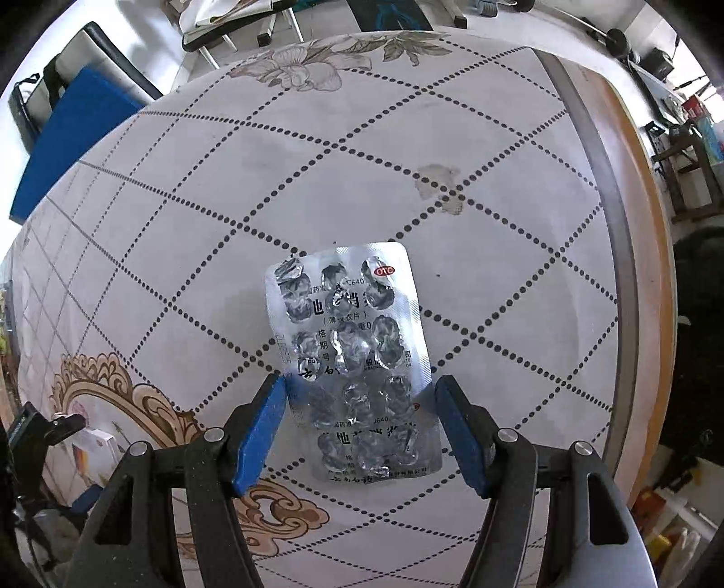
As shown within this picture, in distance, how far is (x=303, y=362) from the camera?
0.122 metres

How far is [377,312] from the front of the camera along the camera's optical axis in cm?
11.9

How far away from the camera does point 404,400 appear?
12.0cm

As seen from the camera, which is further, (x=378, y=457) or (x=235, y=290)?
(x=235, y=290)

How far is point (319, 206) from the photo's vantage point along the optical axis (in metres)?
0.138

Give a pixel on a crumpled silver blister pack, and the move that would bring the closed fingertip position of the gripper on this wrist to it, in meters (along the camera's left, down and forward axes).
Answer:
(355, 358), offset (0.003, -0.015, -0.010)

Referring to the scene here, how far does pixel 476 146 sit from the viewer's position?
5.04 inches

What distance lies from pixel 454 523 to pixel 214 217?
23.9cm

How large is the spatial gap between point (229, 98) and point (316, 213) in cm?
12.5

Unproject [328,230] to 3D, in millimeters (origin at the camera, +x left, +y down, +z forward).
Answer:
(16, -39, 138)

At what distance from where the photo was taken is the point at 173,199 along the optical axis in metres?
0.150

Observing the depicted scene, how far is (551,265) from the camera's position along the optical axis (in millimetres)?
125

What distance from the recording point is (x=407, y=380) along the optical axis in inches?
4.75

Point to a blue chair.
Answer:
(77, 131)

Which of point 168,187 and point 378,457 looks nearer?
point 378,457

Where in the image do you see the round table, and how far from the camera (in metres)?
(407, 136), 0.132 metres

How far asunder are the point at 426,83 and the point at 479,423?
0.600ft

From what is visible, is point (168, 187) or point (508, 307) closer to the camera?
point (508, 307)

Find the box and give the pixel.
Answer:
(93, 446)

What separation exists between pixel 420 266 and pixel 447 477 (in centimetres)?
12.0

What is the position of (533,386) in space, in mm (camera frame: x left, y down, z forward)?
(-94, 43, 126)
